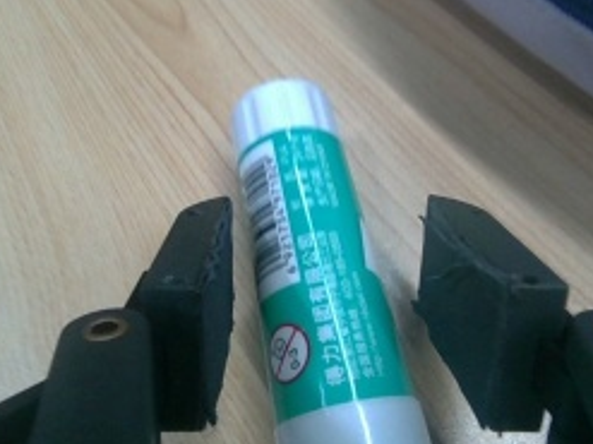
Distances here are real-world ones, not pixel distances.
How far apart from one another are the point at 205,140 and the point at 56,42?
0.07 metres

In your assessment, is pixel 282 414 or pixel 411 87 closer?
pixel 282 414

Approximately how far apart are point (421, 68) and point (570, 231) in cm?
6.0

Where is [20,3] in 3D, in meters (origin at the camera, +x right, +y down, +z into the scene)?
(-0.095, -0.075, 0.174)

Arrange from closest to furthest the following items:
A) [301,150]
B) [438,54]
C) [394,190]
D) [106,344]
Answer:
[106,344], [301,150], [394,190], [438,54]

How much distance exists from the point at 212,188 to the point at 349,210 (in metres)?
0.05

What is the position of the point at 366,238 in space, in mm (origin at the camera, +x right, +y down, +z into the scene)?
(12, 3, 91)

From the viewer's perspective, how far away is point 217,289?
7.8cm

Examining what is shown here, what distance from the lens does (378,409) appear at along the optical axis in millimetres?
74

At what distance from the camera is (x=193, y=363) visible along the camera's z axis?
71mm

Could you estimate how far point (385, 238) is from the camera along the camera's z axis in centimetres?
12.3

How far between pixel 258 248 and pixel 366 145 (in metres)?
0.06

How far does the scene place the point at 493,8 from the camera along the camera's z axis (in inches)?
5.28

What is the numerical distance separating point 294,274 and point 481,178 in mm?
68

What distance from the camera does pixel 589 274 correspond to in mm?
117

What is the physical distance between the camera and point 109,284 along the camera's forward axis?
121 mm

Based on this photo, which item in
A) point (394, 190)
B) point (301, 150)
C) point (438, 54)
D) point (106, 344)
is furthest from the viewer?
point (438, 54)

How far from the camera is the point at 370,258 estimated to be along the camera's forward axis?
89 mm

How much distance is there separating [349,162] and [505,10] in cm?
5.4

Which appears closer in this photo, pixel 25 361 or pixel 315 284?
pixel 315 284

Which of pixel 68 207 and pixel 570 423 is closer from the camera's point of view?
pixel 570 423

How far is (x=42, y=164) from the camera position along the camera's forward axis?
0.14 m

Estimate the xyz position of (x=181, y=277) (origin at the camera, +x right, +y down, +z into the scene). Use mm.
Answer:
(-16, 8, 71)
